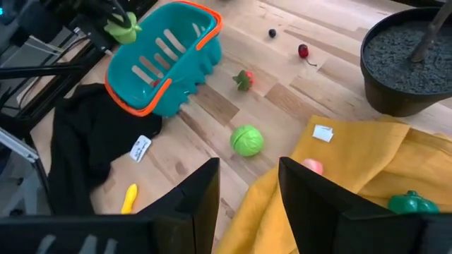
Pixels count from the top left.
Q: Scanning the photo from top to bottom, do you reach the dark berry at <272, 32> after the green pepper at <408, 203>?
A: No.
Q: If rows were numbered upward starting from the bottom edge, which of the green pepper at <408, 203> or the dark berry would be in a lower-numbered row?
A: The green pepper.
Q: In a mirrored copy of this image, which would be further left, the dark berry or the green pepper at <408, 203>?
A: The green pepper.
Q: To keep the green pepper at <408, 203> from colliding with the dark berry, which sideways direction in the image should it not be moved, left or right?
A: Left.
